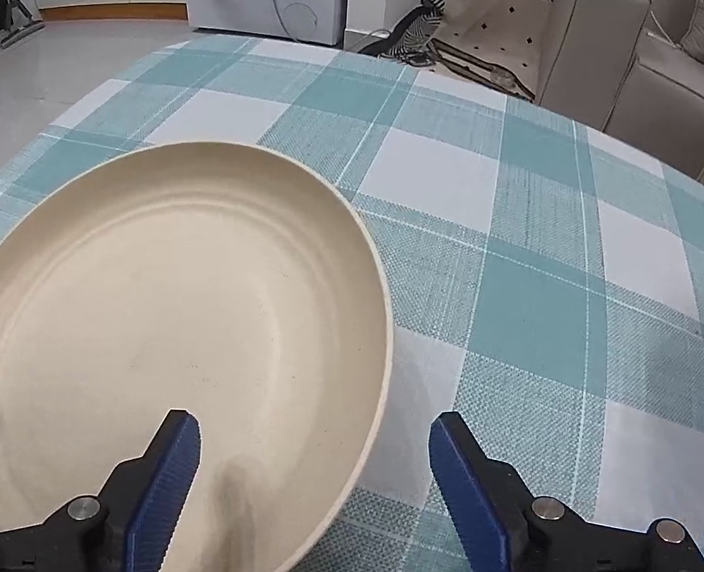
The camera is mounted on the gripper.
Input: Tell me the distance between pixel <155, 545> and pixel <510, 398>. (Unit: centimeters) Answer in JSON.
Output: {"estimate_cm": 14.9}
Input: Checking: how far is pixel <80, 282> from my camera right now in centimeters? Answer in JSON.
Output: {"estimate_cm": 18.3}
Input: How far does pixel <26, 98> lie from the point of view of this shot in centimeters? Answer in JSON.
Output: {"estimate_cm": 117.9}
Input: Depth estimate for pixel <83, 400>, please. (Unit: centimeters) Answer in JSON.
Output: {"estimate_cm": 15.2}
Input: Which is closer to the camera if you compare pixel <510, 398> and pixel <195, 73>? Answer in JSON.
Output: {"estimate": "pixel <510, 398>"}
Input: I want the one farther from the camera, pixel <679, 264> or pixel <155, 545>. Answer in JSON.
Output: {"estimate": "pixel <679, 264>"}
